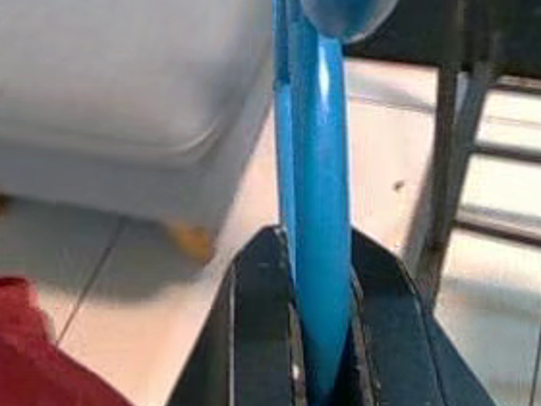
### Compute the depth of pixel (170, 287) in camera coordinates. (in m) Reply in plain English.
From where the picture was taken, pixel (170, 287) is about 1.001m away.

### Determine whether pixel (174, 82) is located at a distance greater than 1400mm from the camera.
no

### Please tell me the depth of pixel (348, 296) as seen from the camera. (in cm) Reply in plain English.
Along the camera's viewing axis, pixel (348, 296) is 8.1cm out.

